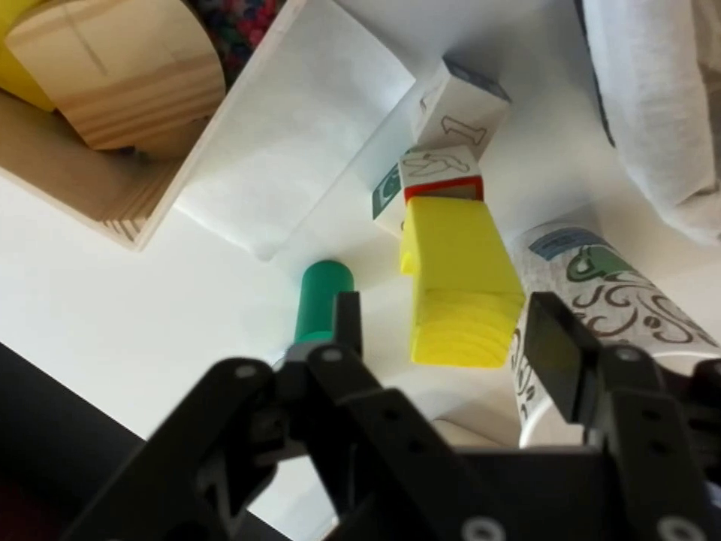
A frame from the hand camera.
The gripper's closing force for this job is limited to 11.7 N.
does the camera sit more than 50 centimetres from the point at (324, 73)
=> no
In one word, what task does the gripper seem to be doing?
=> Grasping
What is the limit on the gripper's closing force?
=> The closing force is limited to 11.7 N.
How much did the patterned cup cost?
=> The photo can't show what the cup cost, so I can't tell.
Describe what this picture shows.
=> A black gripper reaches toward a yellow block on a white surface, with picture cubes, a green cylinder, patterned cups, a white cloth and a wooden box of blocks around it.
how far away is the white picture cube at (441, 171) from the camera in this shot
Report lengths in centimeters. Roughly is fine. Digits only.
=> 21
